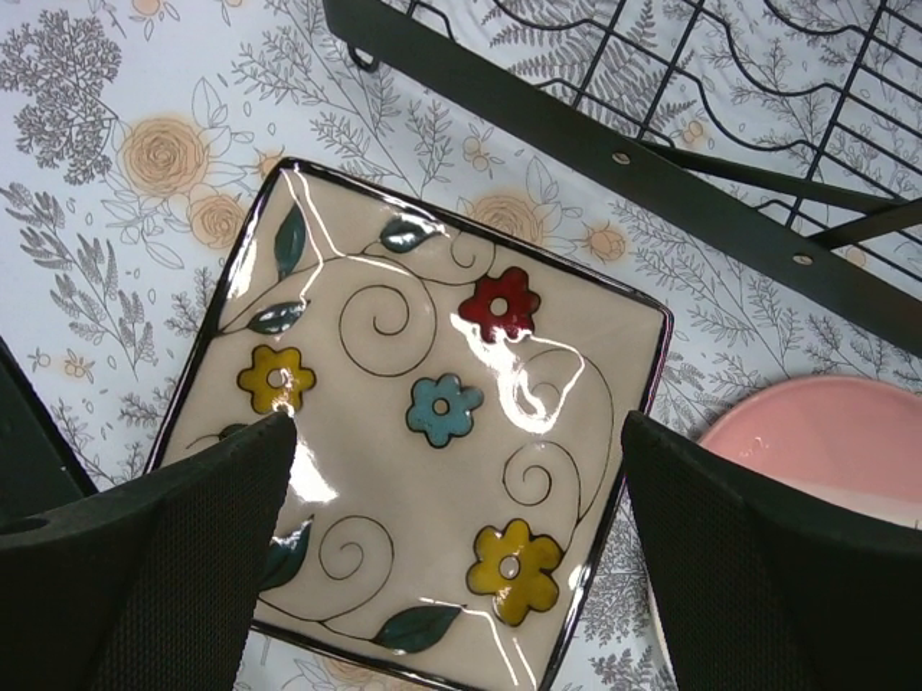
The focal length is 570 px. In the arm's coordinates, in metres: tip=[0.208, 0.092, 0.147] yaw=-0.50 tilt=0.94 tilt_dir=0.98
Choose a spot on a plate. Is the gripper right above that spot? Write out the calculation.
Plate: at (458, 373)
Where the gripper would land: (427, 408)
Error right in the image ~ 0.015 m
Error up in the image ~ 0.016 m
Image right, in the arm's axes = (cos(yaw), sin(yaw)) = (cos(-0.50), sin(-0.50)) = (0.878, -0.479)
Image up, in the arm's axes = (-sin(yaw), cos(yaw)) = (0.479, 0.878)
Move = error right * image right + error up * image up = 0.015 * (0.878, -0.479) + 0.016 * (0.479, 0.878) = (0.021, 0.007) m
New position = tip + move = (0.208, 0.092) + (0.021, 0.007) = (0.229, 0.099) m
Distance to move = sqrt(0.021**2 + 0.007**2) = 0.022 m
Lined up (within 0.02 m)? 0.022 >= 0.02, so no
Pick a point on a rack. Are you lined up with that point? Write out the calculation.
Rack: at (578, 115)
Where the gripper would land: (427, 408)
Error right in the image ~ 0.054 m
Error up in the image ~ 0.117 m
Image right, in the arm's axes = (cos(yaw), sin(yaw)) = (cos(-0.50), sin(-0.50)) = (0.878, -0.479)
Image up, in the arm's axes = (-sin(yaw), cos(yaw)) = (0.479, 0.878)
Move = error right * image right + error up * image up = 0.054 * (0.878, -0.479) + 0.117 * (0.479, 0.878) = (0.103, 0.077) m
New position = tip + move = (0.208, 0.092) + (0.103, 0.077) = (0.311, 0.169) m
Distance to move = sqrt(0.103**2 + 0.077**2) = 0.129 m
Lined up (within 0.02 m)? 0.129 >= 0.02, so no
